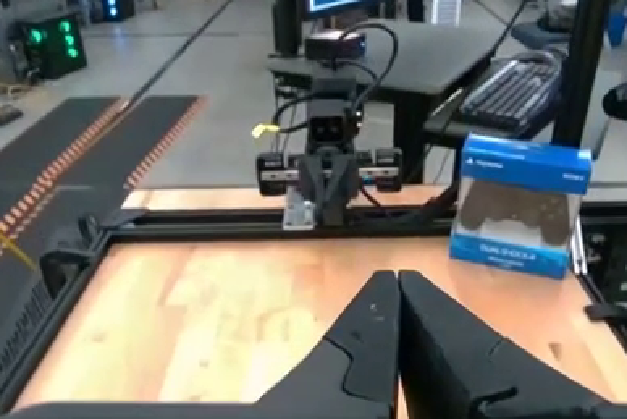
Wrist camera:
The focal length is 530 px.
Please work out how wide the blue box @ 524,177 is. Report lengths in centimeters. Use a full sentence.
The width across the blue box @ 524,177 works out to 16.3 centimeters.
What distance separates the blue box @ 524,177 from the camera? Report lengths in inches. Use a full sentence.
Seen from the camera, the blue box @ 524,177 lies at a depth of 28.5 inches.
